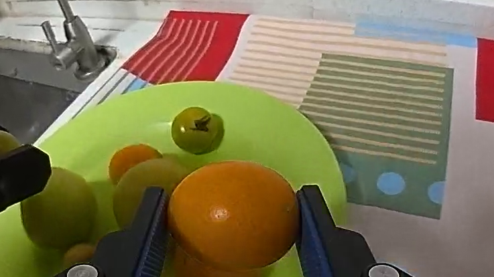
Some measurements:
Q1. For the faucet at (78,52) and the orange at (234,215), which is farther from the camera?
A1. faucet

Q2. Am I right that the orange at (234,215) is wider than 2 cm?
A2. yep

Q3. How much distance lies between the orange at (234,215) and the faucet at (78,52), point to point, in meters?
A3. 0.34

